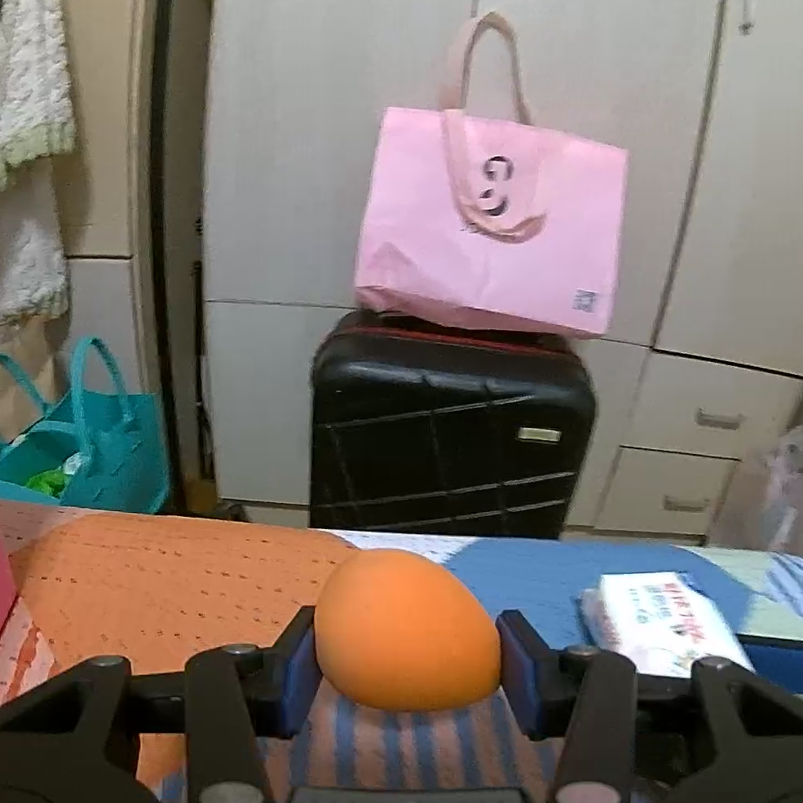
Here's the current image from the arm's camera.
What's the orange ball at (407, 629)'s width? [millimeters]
~42 mm

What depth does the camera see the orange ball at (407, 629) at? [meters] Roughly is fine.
~0.13 m

